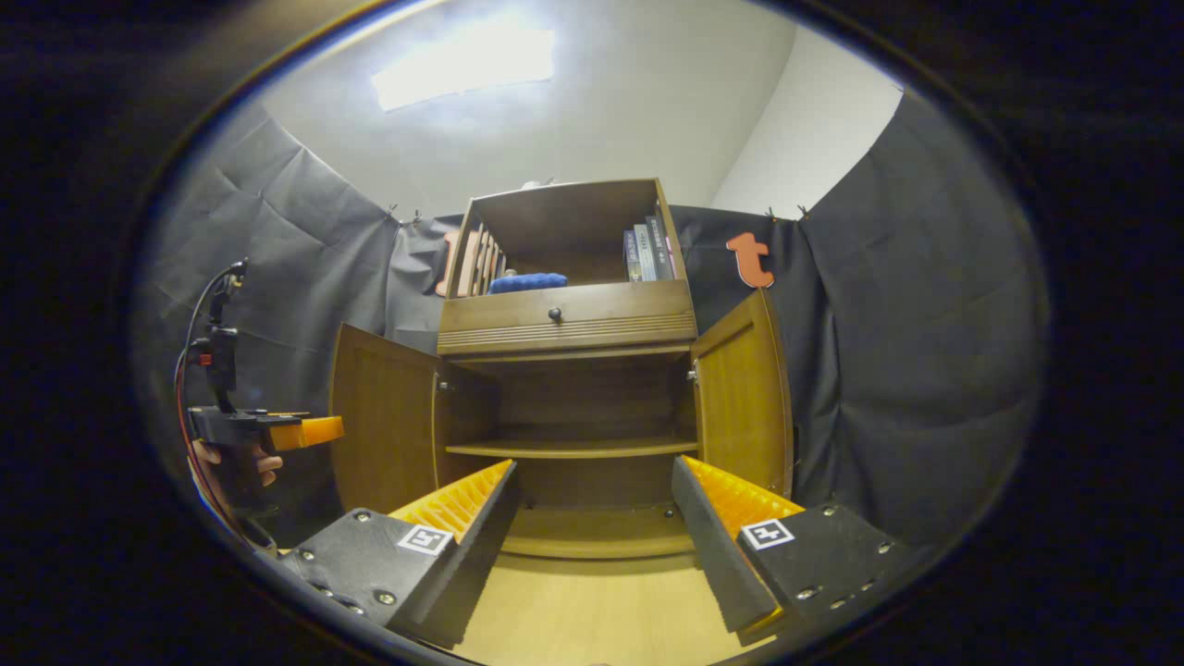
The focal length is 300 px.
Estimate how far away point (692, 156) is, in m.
1.90
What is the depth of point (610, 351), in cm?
56.7
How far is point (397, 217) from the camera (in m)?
1.09
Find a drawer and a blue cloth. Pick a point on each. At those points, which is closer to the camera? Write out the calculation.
Drawer: at (618, 313), depth ≈ 57.5 cm
Blue cloth: at (536, 280), depth ≈ 64.2 cm
Compare the depths: 57.5 < 64.2
Answer: drawer
